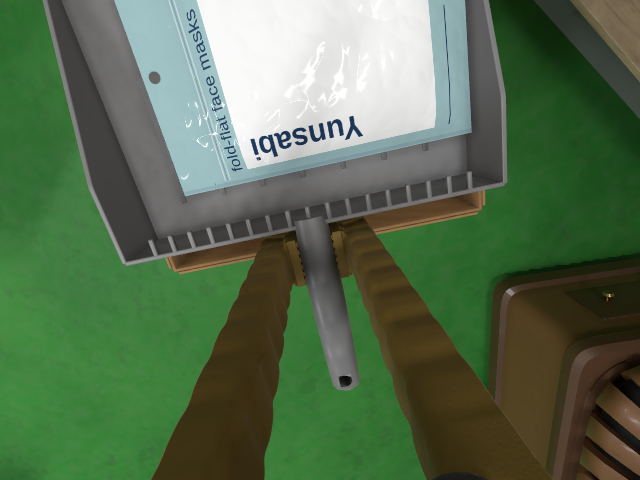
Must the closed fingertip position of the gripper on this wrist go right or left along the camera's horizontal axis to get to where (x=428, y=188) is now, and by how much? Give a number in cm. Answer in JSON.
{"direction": "right", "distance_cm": 6.8}

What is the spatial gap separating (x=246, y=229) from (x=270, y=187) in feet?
0.128

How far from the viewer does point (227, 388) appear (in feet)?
0.299

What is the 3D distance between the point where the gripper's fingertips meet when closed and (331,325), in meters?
0.062

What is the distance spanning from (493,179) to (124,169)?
247 millimetres

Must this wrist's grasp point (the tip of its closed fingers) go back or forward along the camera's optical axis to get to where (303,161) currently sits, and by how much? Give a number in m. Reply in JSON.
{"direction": "back", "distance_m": 0.022}

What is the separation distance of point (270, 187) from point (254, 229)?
40mm

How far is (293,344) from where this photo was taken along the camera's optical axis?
3.243ft

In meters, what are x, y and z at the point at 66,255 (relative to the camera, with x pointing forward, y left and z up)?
(0.857, 0.690, -0.042)

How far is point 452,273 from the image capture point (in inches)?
36.21

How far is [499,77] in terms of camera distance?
6.88 inches

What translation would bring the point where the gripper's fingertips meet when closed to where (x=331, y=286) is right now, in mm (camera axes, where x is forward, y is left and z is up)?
(-33, -9, -29)

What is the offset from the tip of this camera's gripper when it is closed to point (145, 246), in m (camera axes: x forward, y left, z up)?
(-0.010, 0.122, -0.003)

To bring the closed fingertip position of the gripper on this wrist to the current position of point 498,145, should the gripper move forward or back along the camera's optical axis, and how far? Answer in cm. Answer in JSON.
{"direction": "back", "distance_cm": 4.6}

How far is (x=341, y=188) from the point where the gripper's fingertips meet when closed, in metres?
0.043

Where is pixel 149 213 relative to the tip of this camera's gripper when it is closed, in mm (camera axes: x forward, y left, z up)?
(1, 125, 21)

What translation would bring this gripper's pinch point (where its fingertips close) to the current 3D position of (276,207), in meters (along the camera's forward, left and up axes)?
(0.003, 0.031, 0.026)

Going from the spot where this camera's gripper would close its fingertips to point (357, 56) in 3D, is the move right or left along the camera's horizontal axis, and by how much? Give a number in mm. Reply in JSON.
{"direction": "right", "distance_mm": 24}

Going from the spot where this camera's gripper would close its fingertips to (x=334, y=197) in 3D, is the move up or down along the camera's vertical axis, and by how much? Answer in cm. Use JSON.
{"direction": "up", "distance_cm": 3.3}

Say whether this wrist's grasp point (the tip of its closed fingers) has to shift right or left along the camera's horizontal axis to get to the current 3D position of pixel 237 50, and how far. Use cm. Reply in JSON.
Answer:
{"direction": "left", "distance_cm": 4.5}
